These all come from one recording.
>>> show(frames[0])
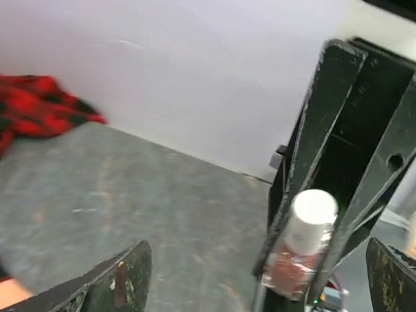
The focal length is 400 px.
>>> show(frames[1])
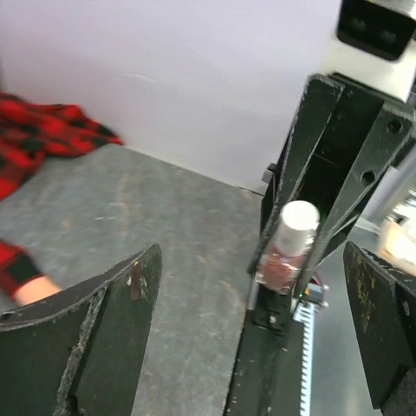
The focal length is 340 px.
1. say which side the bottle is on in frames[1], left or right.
Right.
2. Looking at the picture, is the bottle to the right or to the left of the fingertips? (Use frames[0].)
Right.
